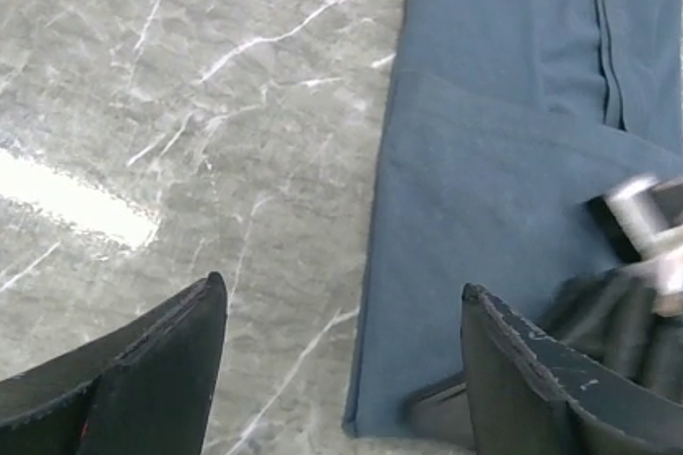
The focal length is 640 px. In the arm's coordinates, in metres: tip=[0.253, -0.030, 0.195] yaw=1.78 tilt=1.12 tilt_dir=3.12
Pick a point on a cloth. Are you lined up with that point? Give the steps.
Cloth: pixel (534, 98)
Going straight down, the gripper lands at: (194, 318)
Gap right in the picture ≈ 0.208 m
Gap up in the picture ≈ 0.150 m
Picture right, in the arm's axes = (cos(yaw), sin(yaw)) = (cos(1.78), sin(1.78)) = (-0.208, 0.978)
Picture up, in the arm's axes = (-sin(yaw), cos(yaw)) = (-0.978, -0.208)
Move = gap right × picture right + gap up × picture up = 0.208 × (-0.208, 0.978) + 0.150 × (-0.978, -0.208) = (-0.190, 0.172) m
New position = tip + move = (0.253, -0.030) + (-0.190, 0.172) = (0.063, 0.142) m
Distance to move = √((-0.190)² + 0.172²) = 0.256 m
Lined up (within 0.02 m)? 0.256 ≥ 0.02, so no
